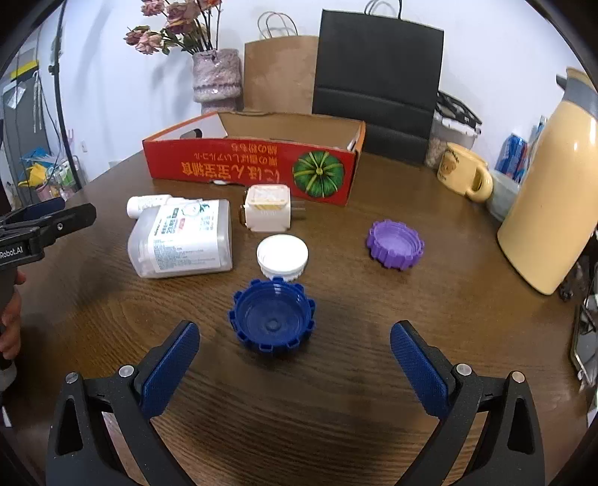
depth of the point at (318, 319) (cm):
15.7
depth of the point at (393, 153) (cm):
41.7
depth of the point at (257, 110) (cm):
50.0
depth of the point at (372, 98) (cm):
36.3
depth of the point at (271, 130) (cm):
43.4
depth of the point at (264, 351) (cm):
12.1
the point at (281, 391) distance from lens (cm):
11.9
